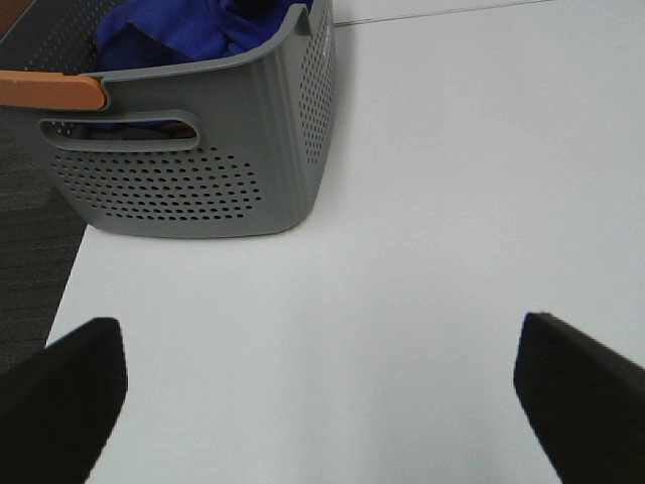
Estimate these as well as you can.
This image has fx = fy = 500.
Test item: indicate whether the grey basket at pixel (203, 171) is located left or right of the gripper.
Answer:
Left
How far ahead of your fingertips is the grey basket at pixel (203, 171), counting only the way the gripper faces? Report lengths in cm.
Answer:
27.4 cm
